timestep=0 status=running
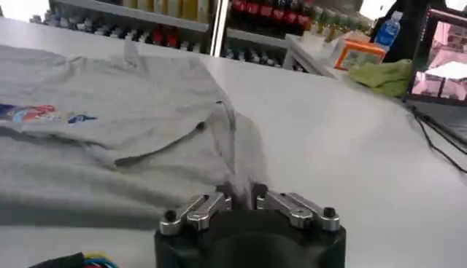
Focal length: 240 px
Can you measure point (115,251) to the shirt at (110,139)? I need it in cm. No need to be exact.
~13cm

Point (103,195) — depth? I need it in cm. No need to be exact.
~21cm

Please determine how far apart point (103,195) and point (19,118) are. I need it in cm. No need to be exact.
~16cm

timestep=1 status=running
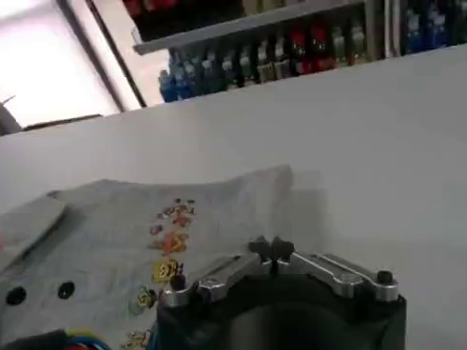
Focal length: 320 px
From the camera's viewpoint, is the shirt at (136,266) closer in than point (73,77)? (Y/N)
Y

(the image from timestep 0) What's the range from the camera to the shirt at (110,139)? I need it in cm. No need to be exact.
~27cm

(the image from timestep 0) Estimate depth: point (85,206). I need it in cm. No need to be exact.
~20cm

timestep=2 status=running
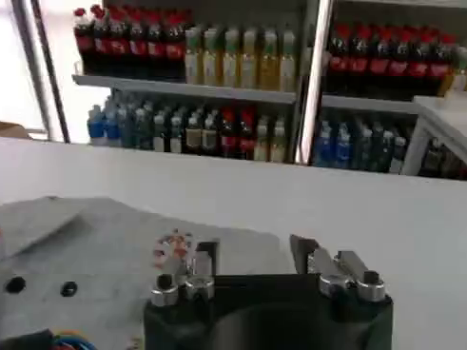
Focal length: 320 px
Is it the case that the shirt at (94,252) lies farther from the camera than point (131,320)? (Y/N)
Y

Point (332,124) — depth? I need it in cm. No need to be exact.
~137cm

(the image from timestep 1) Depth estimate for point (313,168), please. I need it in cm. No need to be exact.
~30cm

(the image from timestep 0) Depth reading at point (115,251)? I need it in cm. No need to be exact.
~18cm

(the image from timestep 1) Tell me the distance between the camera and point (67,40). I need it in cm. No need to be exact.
~204cm

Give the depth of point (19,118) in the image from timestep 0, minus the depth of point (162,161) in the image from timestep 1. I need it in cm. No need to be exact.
-12cm

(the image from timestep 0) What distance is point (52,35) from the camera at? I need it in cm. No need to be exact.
~50cm

